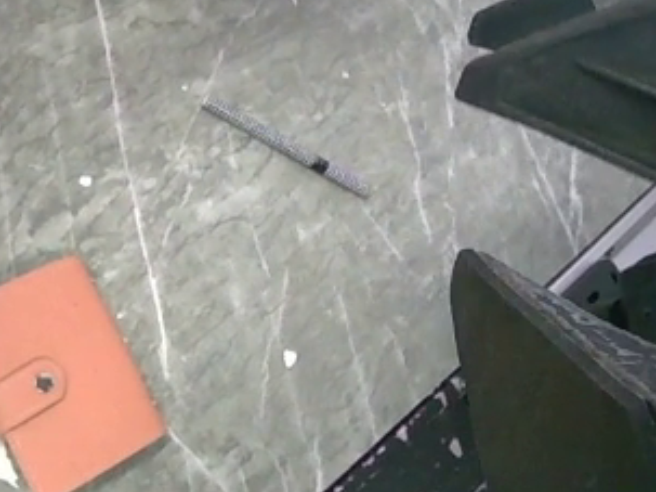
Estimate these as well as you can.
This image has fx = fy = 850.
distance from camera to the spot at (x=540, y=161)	70.4 cm
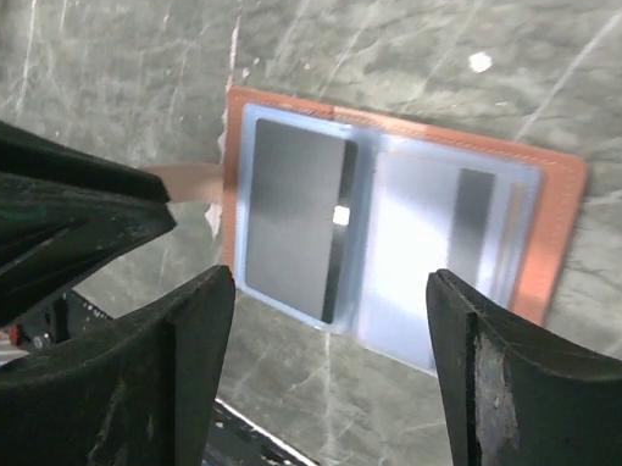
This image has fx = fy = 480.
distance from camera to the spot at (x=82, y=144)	31.9 cm
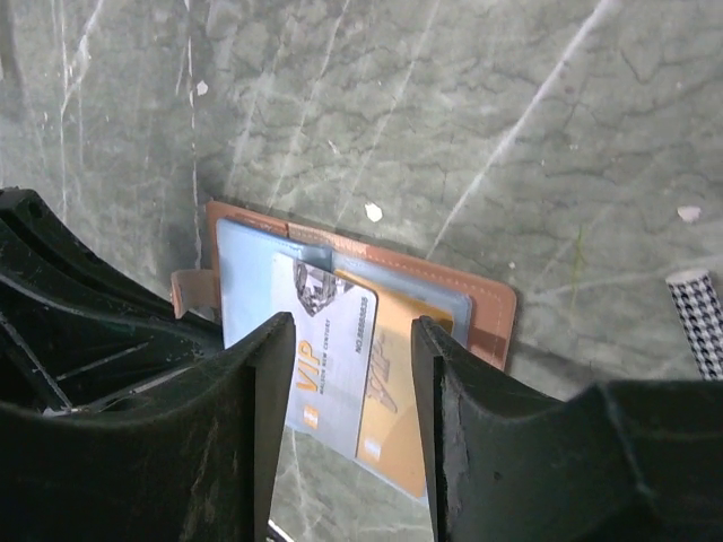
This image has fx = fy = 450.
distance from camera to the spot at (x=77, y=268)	20.7 cm
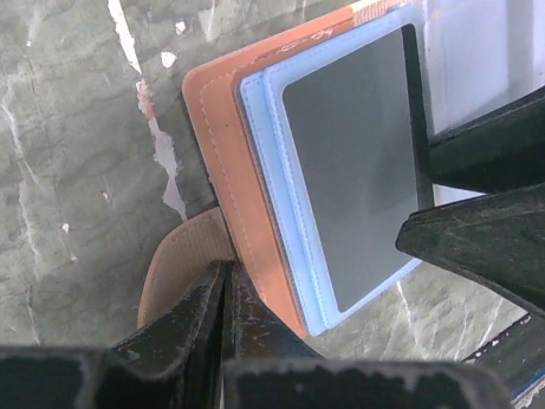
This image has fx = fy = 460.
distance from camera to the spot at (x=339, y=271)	16.5 cm
